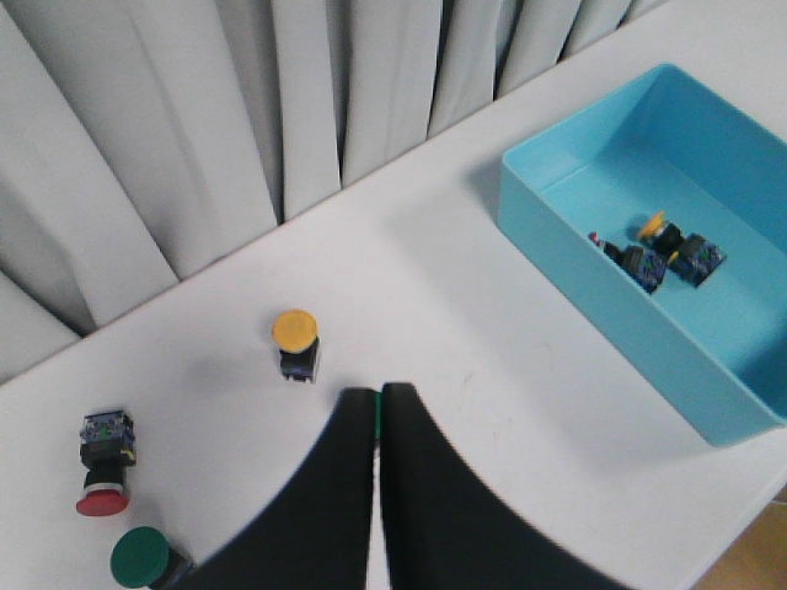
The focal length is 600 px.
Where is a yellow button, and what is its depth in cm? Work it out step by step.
Location: (296, 325)
Edge pixels: (272, 331), (316, 331)
Apparent span = 316 - 272 = 44 px
True span ≈ 3.6 cm
Distance from the camera = focal length * true span / apparent span = 600 * 3.6 / 44 = 49.1 cm
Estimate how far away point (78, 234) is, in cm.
45.9
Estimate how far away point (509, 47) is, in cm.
72.4
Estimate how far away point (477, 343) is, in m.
0.581
